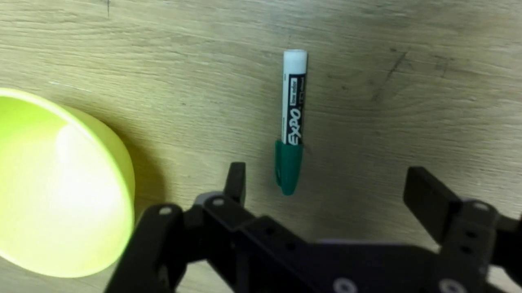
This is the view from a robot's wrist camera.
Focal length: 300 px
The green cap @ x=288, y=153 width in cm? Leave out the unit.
2.3

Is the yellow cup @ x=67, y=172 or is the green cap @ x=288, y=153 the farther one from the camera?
yellow cup

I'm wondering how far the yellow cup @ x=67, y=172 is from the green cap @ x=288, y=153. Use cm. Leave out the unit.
22.8

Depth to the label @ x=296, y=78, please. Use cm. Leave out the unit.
23.4

